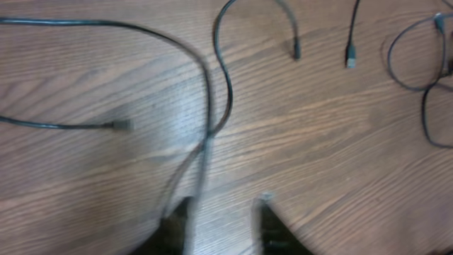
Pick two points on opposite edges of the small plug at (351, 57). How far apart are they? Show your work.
Physical size ≈ 4.4 cm
Endpoints: (351, 42), (351, 67)
Size in pixels = 67 - 42 = 25 px
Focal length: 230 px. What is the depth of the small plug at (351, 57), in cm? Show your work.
Depth = focal length * physical size / size in pixels = 230 * 4.4 / 25 = 40.5 cm
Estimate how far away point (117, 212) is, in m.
0.282
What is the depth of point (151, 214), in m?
0.294
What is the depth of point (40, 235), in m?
0.257
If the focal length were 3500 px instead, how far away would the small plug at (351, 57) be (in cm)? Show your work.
Depth = focal length * physical size / size in pixels = 3500 * 4.4 / 25 = 616.0 cm
